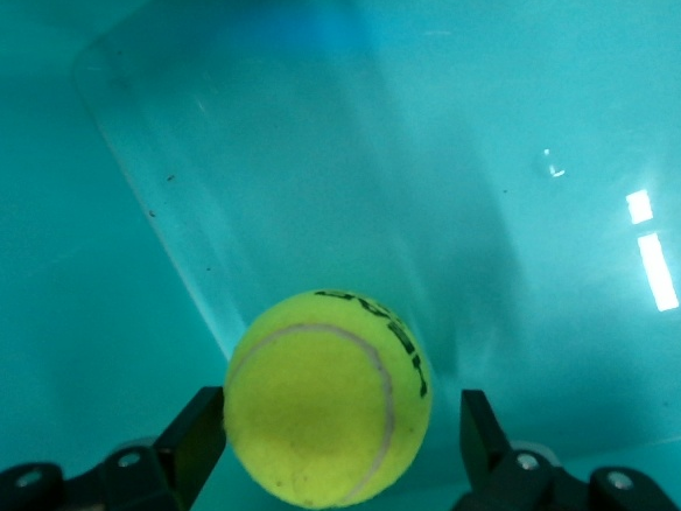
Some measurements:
Estimate the straight-line distance from the gripper tips to the tennis ball. Roughly is fine. Reply in plain English. The tennis ball is located 0.04 meters from the end effector's fingertips.
